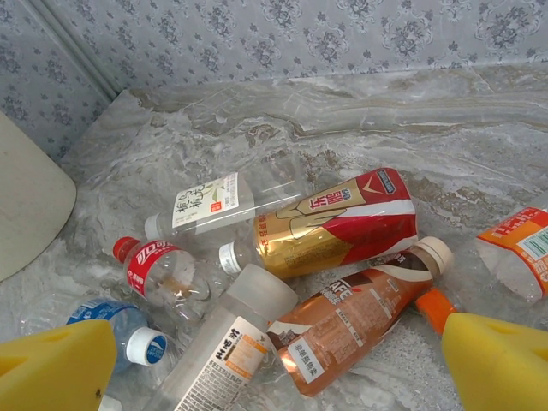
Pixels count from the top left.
1. From the camera's view, which side of the orange cap seen at (434, 306) should I push, left or right, to slide it away from the brown bottle seen at (330, 331)?
left
2. If this photo were mirrored left to right, would the orange cap seen at (434, 306) end up on the right half?
no
